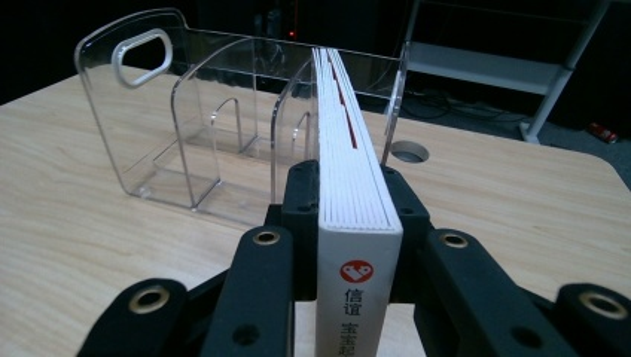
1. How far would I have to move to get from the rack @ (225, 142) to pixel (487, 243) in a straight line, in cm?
30.5
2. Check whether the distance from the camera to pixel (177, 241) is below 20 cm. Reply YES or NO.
NO
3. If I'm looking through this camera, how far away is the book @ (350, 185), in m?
0.081
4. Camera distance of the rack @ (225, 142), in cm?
39.7
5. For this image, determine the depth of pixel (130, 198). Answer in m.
0.316
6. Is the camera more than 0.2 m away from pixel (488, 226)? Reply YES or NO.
YES
